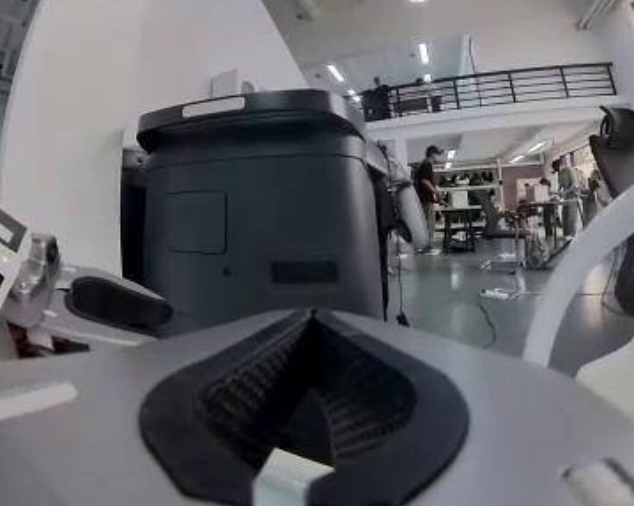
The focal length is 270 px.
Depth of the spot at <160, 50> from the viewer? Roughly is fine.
About 1.20 metres.

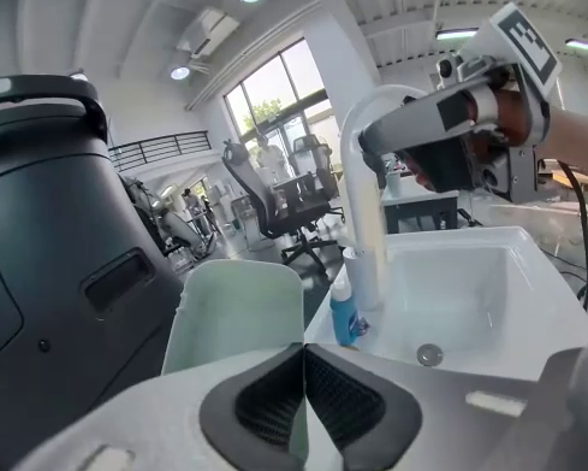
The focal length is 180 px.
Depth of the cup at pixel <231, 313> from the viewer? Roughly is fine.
About 0.13 metres.

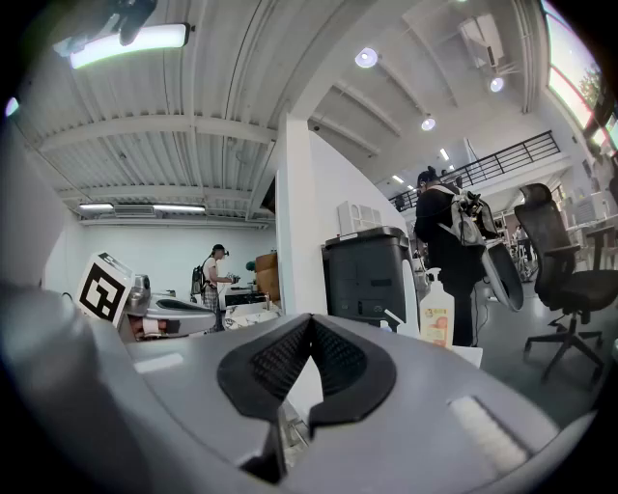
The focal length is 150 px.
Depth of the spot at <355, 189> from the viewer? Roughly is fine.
About 2.94 metres.

